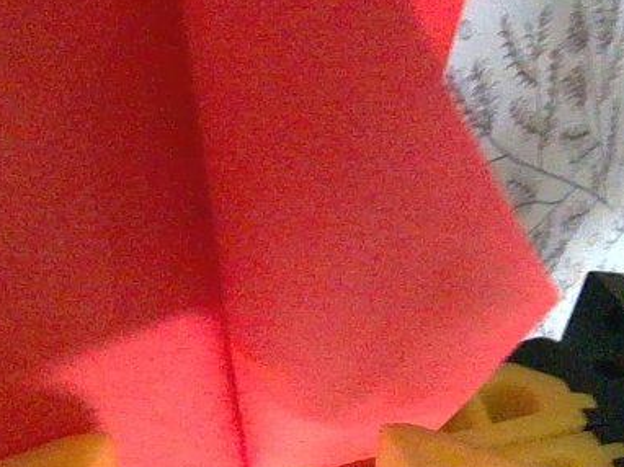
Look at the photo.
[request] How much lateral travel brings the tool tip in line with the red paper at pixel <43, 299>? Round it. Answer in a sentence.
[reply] For the fingers to line up with the red paper at pixel <43, 299>, the hand should shift 3cm to the left.
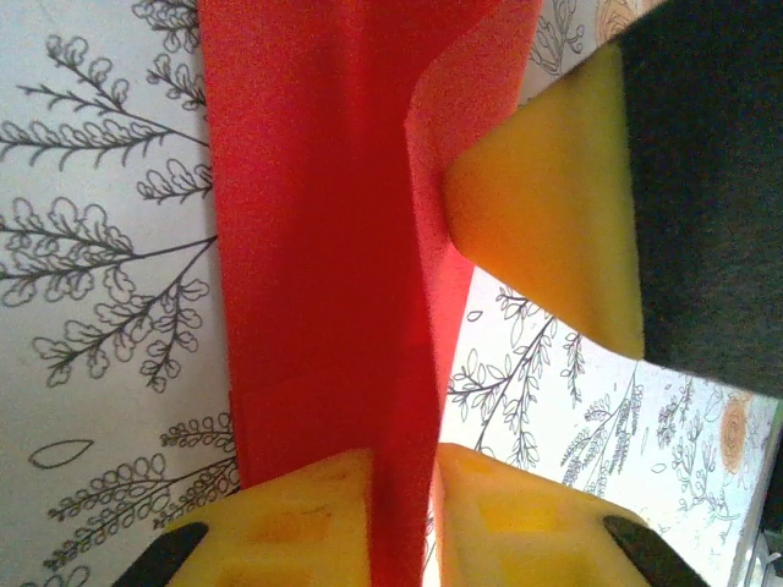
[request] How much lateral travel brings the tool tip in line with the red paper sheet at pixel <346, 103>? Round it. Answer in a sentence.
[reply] For the fingers to line up with the red paper sheet at pixel <346, 103>, the hand should shift 1cm to the left.
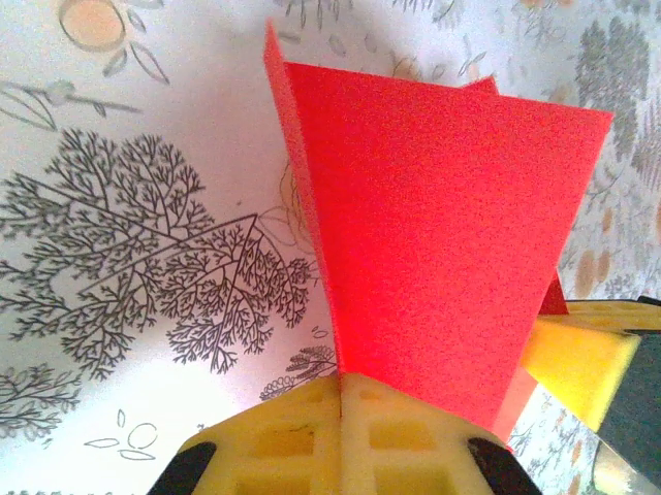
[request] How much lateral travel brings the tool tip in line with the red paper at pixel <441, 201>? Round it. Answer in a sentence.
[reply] For the fingers to line up with the red paper at pixel <441, 201>, the hand should shift 3cm to the right.
